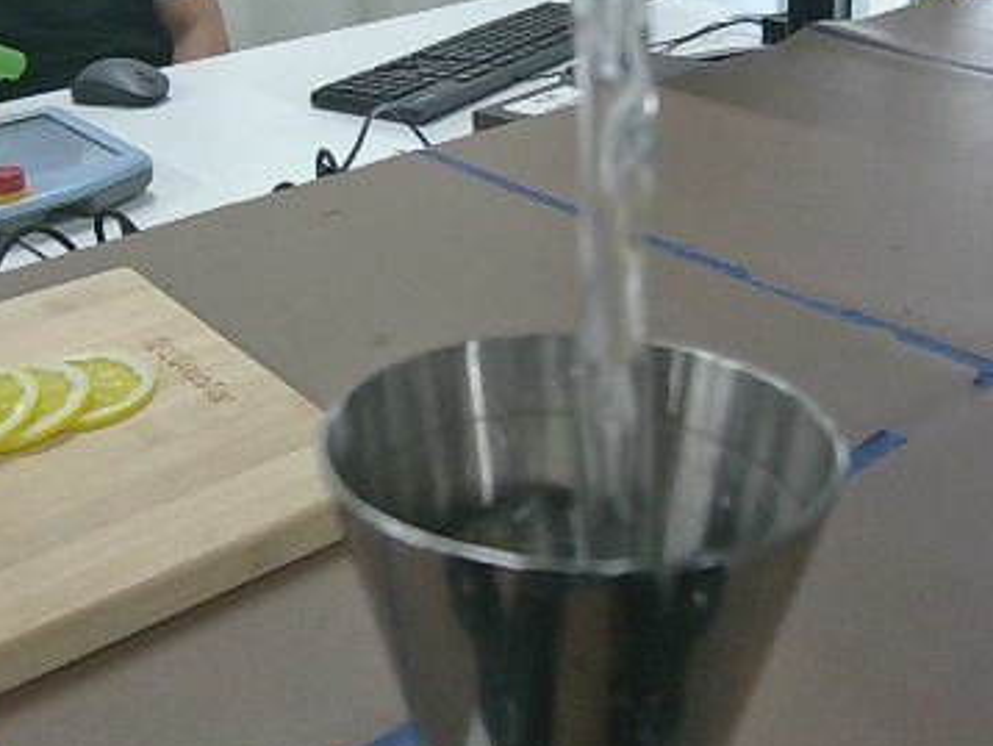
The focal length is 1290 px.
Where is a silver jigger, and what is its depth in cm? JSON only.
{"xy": [578, 686], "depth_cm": 10.5}
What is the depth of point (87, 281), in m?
0.613
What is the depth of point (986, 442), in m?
0.481
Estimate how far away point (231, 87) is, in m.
1.370
